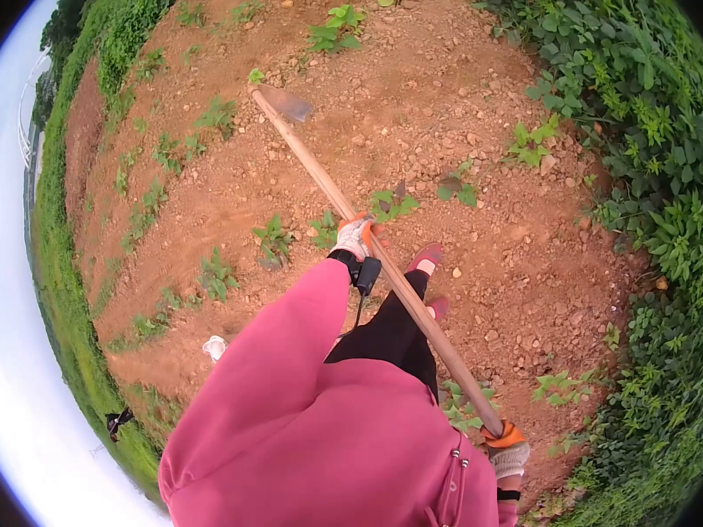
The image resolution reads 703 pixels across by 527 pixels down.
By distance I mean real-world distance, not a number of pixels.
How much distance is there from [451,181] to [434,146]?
0.555 ft

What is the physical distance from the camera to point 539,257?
919mm

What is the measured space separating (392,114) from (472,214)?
53.9 centimetres

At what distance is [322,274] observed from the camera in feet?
1.372

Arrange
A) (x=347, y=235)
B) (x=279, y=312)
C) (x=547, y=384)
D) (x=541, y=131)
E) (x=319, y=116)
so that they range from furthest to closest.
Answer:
1. (x=319, y=116)
2. (x=547, y=384)
3. (x=541, y=131)
4. (x=347, y=235)
5. (x=279, y=312)

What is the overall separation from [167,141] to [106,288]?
7.408 feet

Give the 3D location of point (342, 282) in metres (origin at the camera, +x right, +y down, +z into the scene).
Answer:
(-0.014, 0.030, 0.436)

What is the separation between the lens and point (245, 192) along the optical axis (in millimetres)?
1357

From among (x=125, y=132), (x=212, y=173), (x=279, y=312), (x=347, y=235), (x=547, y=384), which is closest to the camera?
(x=279, y=312)

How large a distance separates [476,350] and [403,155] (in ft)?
2.801

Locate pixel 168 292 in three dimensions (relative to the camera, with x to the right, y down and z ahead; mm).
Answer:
(-1242, 198, 1517)

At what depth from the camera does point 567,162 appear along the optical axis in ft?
2.431

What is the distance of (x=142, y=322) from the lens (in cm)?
162.7

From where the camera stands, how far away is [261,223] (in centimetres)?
127.6

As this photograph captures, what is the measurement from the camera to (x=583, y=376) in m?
0.733

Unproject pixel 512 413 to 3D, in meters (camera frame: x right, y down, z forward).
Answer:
(0.865, 0.815, 1.098)

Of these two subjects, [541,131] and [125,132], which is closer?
[541,131]

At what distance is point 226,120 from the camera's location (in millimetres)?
1149

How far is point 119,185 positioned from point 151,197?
993 millimetres

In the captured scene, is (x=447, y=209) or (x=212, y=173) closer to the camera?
(x=447, y=209)

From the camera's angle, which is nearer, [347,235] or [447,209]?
[347,235]

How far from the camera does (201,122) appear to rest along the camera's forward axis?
3.762 feet

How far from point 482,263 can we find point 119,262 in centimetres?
286.6
